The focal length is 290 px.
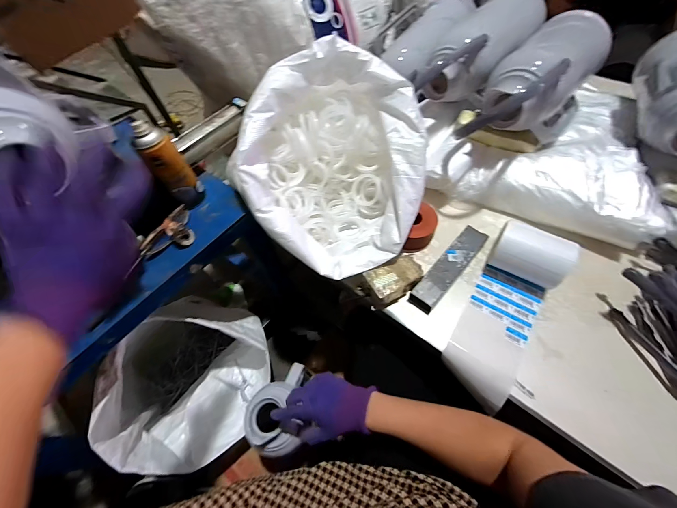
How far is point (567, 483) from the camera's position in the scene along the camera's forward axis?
277 millimetres

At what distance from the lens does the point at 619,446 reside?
0.404m

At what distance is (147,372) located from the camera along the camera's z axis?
0.920m

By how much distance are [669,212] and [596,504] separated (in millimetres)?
555

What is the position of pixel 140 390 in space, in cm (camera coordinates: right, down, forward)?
(-61.7, 42.7, 89.6)

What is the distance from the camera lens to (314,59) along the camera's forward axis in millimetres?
497

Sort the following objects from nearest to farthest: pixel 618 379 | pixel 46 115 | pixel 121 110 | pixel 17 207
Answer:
pixel 17 207
pixel 46 115
pixel 618 379
pixel 121 110

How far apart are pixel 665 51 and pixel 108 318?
1166mm

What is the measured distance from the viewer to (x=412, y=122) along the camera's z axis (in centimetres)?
50.3

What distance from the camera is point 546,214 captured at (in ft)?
1.887

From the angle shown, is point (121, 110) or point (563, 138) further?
point (121, 110)

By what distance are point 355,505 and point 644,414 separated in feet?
1.456

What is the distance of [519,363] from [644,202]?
1.194 ft

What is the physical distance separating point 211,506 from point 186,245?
436 millimetres

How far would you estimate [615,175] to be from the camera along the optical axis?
0.520 meters

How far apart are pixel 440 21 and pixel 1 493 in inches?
41.05

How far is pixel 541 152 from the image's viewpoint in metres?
0.590

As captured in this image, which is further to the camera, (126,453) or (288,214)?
(126,453)

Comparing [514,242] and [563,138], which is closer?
[514,242]

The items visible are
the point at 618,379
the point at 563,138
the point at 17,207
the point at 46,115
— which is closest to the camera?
the point at 17,207

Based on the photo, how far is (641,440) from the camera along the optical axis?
0.409 metres

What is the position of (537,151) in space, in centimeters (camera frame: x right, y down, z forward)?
(42.3, -21.9, 61.1)

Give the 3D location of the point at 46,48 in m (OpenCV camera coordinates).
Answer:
(-0.494, -0.347, 0.485)
